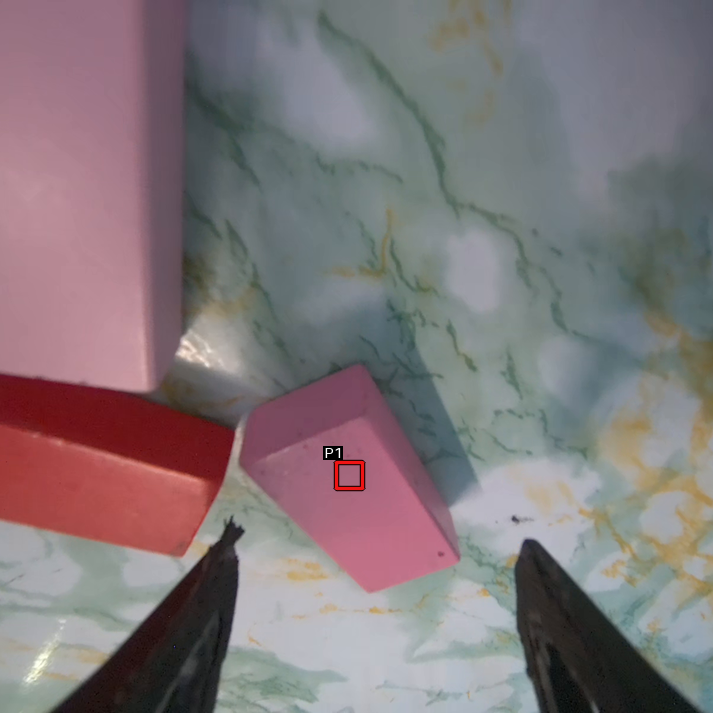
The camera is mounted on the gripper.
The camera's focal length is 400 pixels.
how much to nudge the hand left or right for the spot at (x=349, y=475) left 0.004 metres
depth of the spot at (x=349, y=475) roughly 0.082 metres
